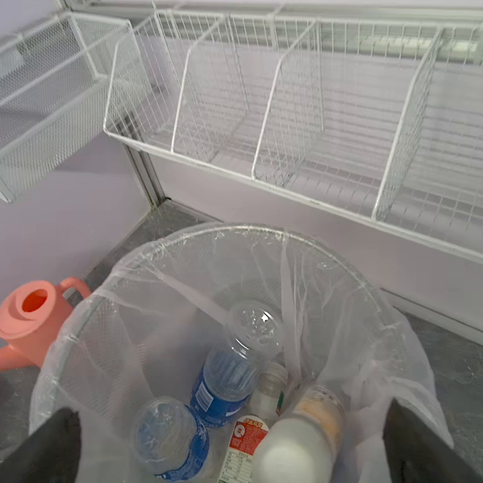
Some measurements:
The real-world width of the blue-capped bottle at pixel x=238, y=358 is close to 0.063 m.
The longest measurement of the blue-capped bottle at pixel x=238, y=358 is around 0.139 m.
The camera is separated from the blue-capped bottle at pixel x=238, y=358 by 0.418 m.
